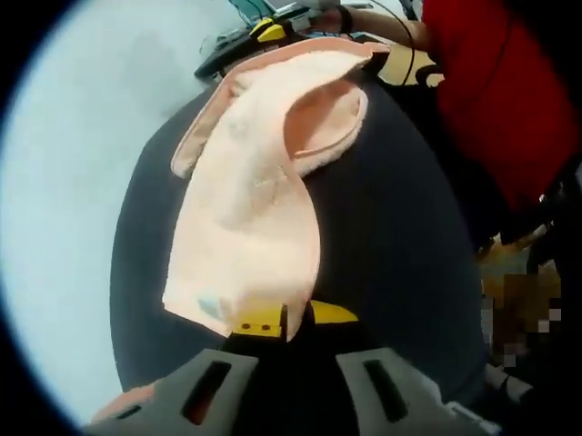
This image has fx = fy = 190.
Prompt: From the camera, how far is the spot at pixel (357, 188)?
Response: 0.150 m

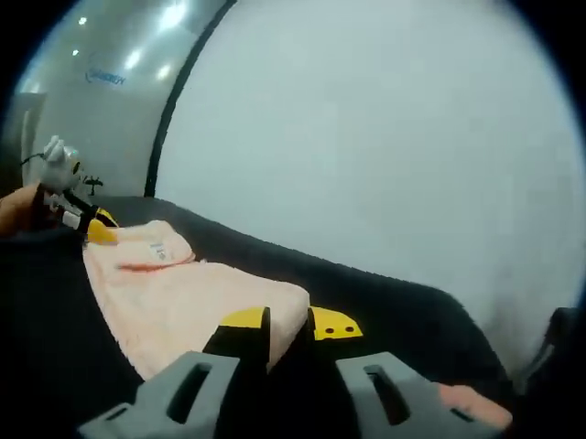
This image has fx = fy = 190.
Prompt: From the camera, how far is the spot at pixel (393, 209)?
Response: 0.378 m

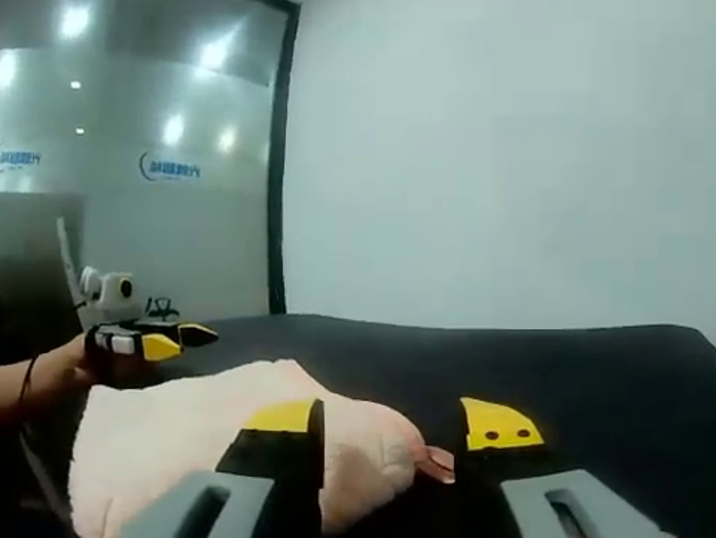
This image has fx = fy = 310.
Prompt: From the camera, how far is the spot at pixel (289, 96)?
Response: 1.248 m

